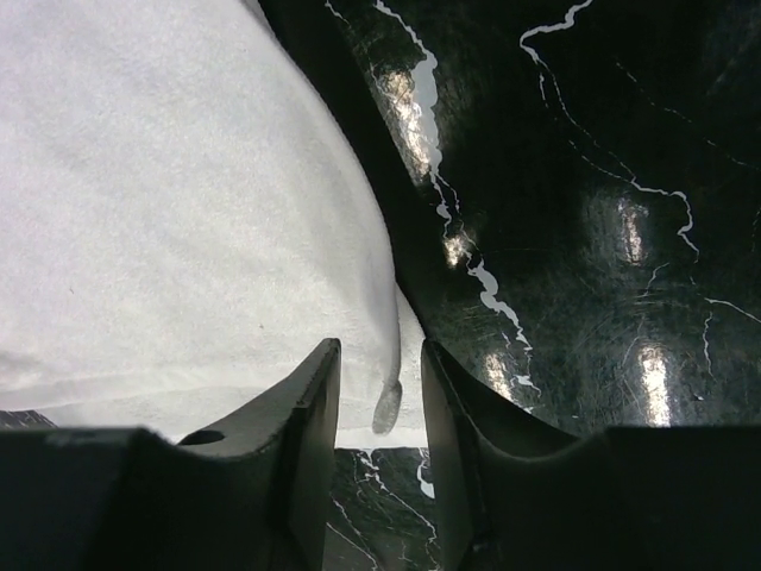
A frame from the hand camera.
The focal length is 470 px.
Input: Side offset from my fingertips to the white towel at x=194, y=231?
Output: Left: 2.6 in.
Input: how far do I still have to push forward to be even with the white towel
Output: Approximately 1.7 in.
